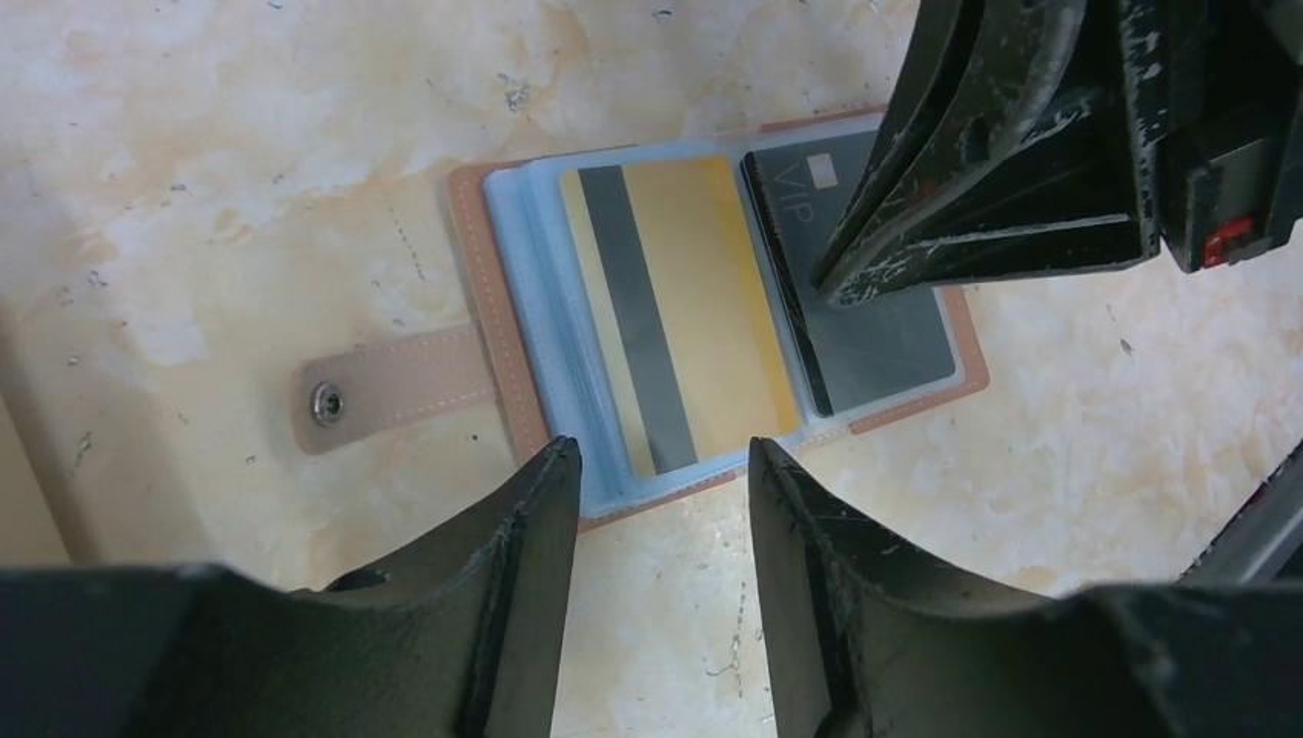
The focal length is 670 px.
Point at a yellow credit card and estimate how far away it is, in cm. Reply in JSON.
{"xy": [658, 219], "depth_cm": 18.7}
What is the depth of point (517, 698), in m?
0.083
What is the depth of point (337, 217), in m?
0.173
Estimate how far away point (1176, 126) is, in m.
0.111
